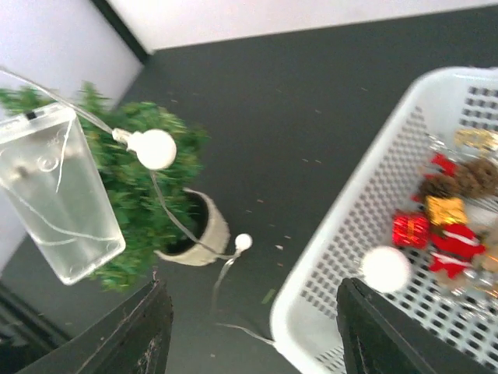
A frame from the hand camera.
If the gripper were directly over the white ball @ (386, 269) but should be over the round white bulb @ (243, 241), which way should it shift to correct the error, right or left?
left
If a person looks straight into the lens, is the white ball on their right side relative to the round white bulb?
no
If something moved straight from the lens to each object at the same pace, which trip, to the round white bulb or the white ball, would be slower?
the round white bulb
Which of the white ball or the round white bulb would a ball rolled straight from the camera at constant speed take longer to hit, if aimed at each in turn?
the round white bulb
